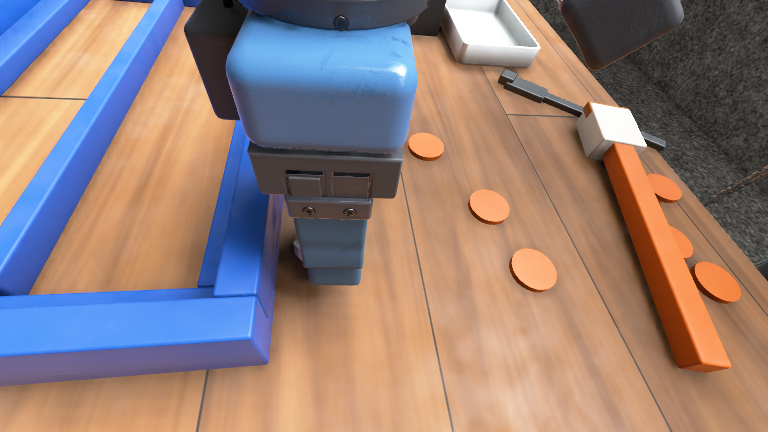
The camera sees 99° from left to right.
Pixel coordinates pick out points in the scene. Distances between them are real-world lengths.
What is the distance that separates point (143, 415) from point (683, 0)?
3.05 meters

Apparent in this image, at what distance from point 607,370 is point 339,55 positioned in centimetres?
26.0

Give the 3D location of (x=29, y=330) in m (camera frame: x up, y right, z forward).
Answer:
(-0.051, -0.156, 0.146)

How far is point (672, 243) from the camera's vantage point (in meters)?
0.27

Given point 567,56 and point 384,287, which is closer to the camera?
point 384,287

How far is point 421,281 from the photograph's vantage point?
246mm

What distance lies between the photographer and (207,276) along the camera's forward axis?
0.21m

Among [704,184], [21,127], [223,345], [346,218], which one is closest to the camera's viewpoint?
[346,218]

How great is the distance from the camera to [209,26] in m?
0.10

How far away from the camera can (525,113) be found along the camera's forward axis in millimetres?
394

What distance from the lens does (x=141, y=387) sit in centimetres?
18.5

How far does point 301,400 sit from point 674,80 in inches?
111.64

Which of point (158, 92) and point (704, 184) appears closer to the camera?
point (158, 92)

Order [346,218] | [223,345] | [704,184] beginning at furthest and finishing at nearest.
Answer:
[704,184] → [223,345] → [346,218]

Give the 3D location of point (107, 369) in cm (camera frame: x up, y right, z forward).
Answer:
(-7.9, -14.3, 17.1)

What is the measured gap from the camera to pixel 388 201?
0.29m

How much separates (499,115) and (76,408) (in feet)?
1.39

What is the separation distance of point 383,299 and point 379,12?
18.5 centimetres

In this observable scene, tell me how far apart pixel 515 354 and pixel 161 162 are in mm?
315

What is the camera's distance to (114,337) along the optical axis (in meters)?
0.15

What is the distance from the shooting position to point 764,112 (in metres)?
1.66

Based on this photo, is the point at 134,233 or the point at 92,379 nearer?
the point at 92,379

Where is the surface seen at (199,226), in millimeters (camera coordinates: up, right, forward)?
(-8, -139, 249)
